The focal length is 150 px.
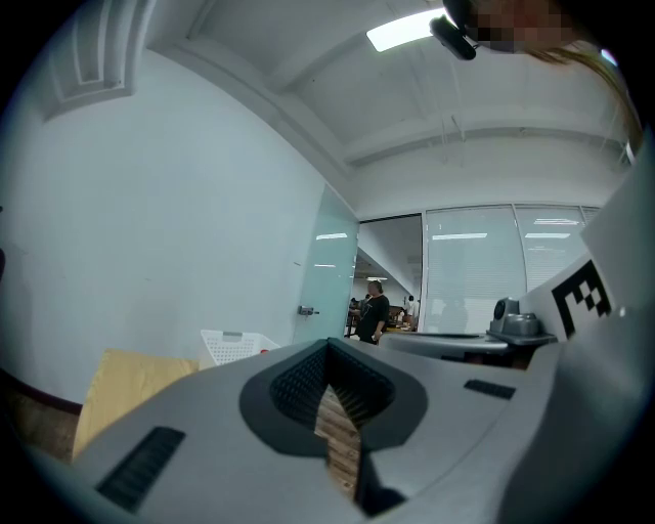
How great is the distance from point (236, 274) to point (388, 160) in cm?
283.9

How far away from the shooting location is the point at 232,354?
0.50 m

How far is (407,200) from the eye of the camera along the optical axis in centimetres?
194.0

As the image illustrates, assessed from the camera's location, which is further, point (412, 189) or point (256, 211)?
point (412, 189)

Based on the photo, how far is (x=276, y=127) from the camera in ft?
4.58

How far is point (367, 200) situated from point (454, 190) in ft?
4.16

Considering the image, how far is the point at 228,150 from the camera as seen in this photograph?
2.885ft

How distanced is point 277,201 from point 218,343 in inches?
45.07

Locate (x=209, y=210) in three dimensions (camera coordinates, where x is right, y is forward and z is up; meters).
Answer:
(-0.759, 0.831, 0.332)

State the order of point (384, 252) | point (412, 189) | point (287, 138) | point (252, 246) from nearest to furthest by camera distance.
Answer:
point (252, 246)
point (287, 138)
point (412, 189)
point (384, 252)

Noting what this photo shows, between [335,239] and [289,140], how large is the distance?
1.34 meters

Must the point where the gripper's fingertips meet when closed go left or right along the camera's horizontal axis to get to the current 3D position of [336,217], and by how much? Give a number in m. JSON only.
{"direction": "right", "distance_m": 0.103}

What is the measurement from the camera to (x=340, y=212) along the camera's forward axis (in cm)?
186.6

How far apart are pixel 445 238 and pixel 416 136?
150.2 cm

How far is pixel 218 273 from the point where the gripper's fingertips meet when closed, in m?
1.06

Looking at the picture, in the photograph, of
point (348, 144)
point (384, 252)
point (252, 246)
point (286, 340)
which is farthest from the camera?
point (384, 252)

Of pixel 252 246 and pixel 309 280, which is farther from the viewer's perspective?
pixel 309 280

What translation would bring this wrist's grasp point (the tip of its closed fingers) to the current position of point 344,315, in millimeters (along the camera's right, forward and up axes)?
(212, 1773, -632)

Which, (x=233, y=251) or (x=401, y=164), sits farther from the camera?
(x=401, y=164)

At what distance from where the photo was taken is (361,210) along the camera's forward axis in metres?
2.35

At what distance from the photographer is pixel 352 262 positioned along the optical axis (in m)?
2.06

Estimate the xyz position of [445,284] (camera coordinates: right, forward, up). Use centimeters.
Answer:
(128.3, 142.4, -24.3)

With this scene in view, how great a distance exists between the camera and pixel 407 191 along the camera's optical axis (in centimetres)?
196.9

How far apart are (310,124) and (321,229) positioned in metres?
1.55

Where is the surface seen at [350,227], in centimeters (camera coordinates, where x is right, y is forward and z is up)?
(32.0, 205.4, 46.0)

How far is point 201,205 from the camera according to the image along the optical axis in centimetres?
78.6

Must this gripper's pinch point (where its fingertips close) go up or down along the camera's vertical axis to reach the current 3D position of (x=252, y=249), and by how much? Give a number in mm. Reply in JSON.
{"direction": "up", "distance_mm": 146}
